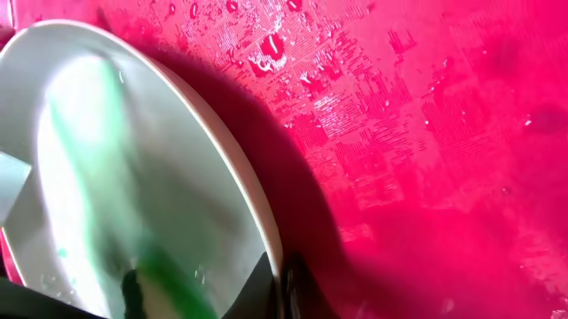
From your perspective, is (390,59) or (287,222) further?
(287,222)

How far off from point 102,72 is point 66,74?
26mm

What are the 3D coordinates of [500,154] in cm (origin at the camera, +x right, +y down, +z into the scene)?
(4.9, -0.1, 6.4)

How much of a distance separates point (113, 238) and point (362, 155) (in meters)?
0.123

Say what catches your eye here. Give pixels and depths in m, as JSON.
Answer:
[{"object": "tray", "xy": [417, 133], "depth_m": 0.071}]

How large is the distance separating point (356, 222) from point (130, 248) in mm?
105

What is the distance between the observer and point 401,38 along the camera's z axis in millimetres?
68

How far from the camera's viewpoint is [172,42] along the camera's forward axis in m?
0.101

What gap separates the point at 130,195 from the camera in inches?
4.79

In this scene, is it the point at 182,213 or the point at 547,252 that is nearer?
the point at 547,252

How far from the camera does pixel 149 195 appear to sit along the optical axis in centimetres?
11.6

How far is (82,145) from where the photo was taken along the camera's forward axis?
0.422 ft

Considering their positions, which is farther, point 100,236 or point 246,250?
point 100,236

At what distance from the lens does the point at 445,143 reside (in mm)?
69

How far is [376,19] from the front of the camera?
0.070 metres

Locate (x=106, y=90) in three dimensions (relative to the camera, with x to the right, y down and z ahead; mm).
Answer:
(-69, -27, 113)

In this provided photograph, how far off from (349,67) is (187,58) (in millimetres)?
57

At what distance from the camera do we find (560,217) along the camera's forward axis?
6.2 centimetres
